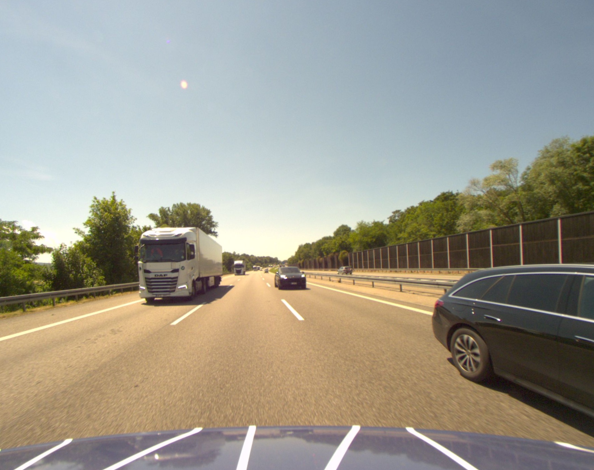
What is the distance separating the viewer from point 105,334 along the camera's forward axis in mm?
7267

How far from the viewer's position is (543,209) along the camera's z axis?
167 feet

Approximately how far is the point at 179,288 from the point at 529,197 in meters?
54.9

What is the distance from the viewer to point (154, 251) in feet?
50.0

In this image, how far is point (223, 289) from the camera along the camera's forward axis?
23.4 meters

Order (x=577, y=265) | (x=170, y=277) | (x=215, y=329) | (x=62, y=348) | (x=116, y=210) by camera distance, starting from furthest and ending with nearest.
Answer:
(x=577, y=265) > (x=116, y=210) > (x=170, y=277) > (x=215, y=329) > (x=62, y=348)

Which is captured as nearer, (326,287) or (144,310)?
(144,310)

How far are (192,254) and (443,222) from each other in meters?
59.9

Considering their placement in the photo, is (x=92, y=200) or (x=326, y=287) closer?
(x=326, y=287)

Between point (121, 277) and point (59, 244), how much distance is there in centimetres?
737

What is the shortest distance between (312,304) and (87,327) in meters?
8.66

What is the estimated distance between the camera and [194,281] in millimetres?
15263

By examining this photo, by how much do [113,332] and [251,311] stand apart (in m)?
5.00

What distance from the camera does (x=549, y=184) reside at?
4659 centimetres

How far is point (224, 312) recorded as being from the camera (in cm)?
1139

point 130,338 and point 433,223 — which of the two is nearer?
point 130,338

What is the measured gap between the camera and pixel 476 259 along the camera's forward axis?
140 feet

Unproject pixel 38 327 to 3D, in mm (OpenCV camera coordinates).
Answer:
(-8301, 2909, 8411)

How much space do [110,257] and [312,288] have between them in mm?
18429

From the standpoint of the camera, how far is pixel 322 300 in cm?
1459

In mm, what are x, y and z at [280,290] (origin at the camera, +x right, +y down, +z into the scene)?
(-1314, 3937, 21266)

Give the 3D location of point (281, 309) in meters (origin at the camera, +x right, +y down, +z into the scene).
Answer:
(-0.66, 2.92, 11.77)

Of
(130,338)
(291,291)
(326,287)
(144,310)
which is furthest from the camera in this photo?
(326,287)
